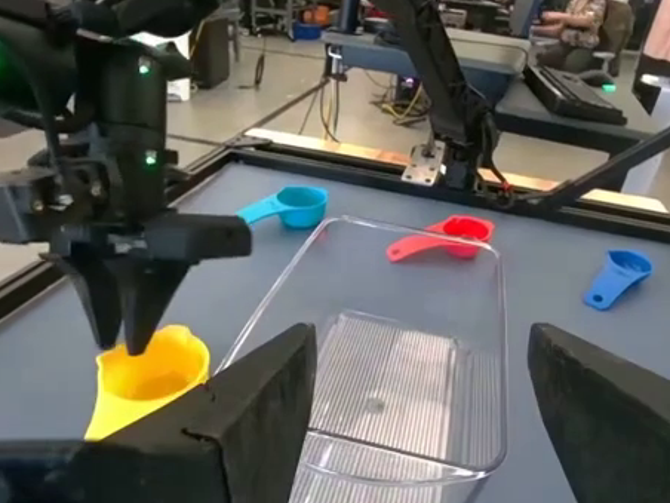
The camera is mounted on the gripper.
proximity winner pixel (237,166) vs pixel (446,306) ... Pixel (446,306).
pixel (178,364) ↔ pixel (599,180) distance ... 23.8 inches.
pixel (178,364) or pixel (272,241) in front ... Pixel (178,364).
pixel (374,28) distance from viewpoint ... 48.0 inches.
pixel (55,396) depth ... 14.7 inches.
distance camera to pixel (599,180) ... 25.9 inches.
